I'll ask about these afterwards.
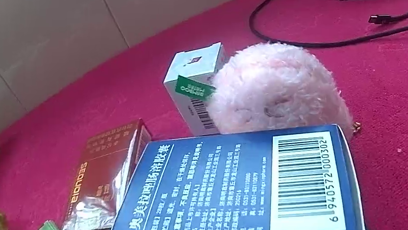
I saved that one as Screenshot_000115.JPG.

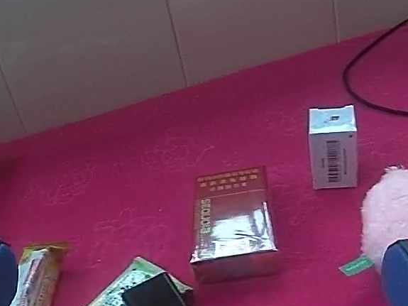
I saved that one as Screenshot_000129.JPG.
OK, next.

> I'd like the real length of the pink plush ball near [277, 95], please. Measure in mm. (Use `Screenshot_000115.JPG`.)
55 millimeters
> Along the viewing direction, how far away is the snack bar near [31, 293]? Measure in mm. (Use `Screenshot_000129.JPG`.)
242 millimeters
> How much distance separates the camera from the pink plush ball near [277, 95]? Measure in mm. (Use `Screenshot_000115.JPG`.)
105 millimeters
